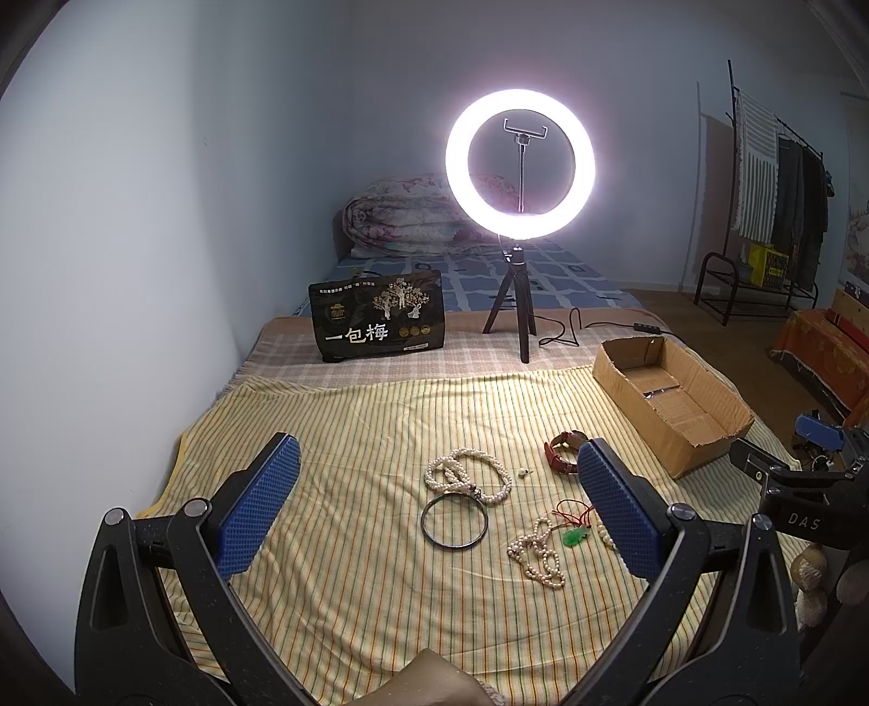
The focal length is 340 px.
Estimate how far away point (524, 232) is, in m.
0.538
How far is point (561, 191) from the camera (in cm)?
50.2
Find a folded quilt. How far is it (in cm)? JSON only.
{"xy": [408, 218], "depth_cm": 122.9}
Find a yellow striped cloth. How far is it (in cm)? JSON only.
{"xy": [353, 543], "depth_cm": 28.7}
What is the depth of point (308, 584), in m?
0.238
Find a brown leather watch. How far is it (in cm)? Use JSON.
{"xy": [562, 451], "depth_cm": 39.2}
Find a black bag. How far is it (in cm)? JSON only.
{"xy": [378, 323], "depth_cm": 58.7}
